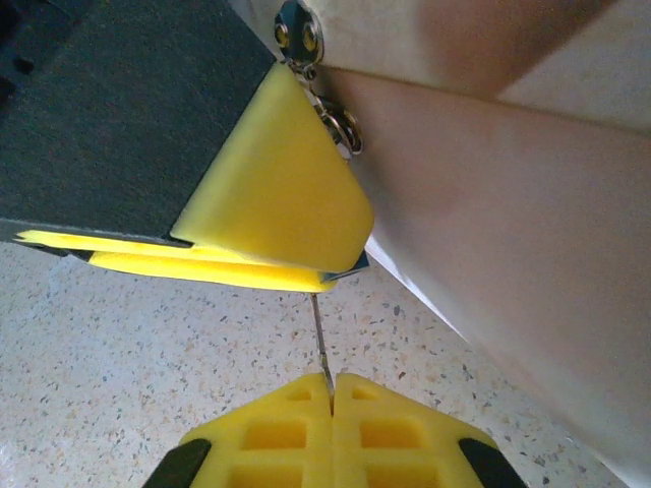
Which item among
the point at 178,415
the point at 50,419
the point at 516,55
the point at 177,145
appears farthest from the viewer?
the point at 50,419

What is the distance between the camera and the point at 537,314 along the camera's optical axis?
0.249 ft

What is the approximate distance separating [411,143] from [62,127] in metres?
0.060

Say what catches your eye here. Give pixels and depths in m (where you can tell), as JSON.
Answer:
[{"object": "bench", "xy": [122, 346], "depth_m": 0.239}, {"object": "padlock", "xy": [350, 266], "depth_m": 0.088}, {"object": "key", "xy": [319, 341]}]

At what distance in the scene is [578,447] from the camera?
132mm

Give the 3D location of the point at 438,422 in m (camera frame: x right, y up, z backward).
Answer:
(0.019, -0.030, -0.069)

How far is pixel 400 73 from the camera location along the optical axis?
64mm

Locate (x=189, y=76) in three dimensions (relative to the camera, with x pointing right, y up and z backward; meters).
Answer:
(-0.023, 0.028, -0.066)

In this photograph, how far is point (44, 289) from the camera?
0.304m

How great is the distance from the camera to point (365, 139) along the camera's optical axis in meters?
0.093

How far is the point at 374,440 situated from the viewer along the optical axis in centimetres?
7.4

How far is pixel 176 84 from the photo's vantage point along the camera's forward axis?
6.5 cm

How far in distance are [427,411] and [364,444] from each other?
13 mm

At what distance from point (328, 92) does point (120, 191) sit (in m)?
0.053

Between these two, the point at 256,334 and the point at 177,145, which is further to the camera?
the point at 256,334

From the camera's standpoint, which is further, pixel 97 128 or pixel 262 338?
pixel 262 338

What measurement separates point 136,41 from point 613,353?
9.3 centimetres

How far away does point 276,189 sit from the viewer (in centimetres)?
7.0
